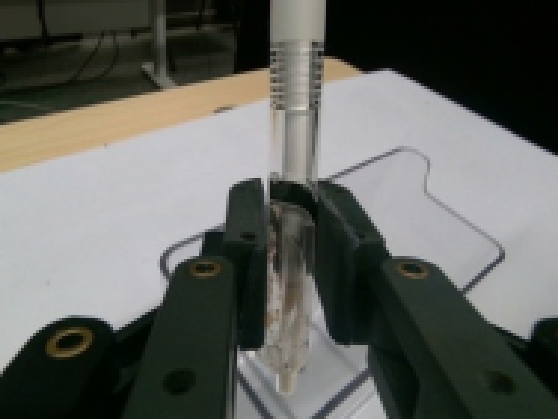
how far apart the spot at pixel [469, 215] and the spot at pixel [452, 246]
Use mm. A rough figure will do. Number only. 49
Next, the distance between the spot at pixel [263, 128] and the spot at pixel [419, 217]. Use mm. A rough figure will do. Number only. 160
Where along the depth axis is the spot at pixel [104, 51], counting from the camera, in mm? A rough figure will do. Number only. 1773
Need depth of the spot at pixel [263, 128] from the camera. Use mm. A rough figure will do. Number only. 359
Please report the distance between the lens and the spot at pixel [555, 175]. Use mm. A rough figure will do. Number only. 396
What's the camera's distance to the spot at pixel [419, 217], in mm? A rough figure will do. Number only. 306
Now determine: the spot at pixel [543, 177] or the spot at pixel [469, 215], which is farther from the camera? spot at pixel [543, 177]
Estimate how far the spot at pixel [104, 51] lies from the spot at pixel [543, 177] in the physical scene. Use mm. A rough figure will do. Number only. 1917
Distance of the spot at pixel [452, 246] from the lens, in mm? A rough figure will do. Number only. 287
